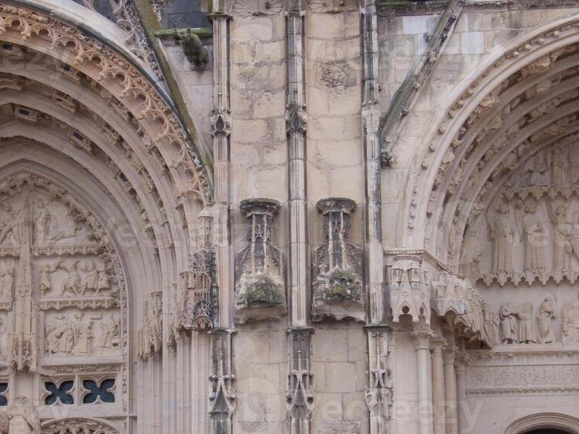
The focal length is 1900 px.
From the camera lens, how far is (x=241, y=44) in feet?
66.3

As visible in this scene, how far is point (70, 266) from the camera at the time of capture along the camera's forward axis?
72.0 ft

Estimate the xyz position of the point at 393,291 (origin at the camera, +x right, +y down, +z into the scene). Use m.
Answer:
(1.07, 0.76, 19.54)

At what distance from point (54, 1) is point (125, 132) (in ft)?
5.38

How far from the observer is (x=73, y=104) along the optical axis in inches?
840

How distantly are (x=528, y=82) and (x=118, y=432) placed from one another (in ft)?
19.5

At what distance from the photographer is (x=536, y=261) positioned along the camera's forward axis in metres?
21.3

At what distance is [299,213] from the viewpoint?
1959cm

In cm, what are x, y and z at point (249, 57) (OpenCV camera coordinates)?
(-42, -168, 2016)

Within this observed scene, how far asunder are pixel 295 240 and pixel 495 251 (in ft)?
9.56

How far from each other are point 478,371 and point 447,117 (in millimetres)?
3014

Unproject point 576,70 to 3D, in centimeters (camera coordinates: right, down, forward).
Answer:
(309, -158, 2063)

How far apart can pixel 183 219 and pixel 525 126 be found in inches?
155

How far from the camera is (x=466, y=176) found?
67.7 feet

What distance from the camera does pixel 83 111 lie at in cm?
2135

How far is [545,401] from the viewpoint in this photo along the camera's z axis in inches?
829

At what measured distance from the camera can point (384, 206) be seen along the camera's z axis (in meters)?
19.9

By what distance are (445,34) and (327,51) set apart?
4.16ft
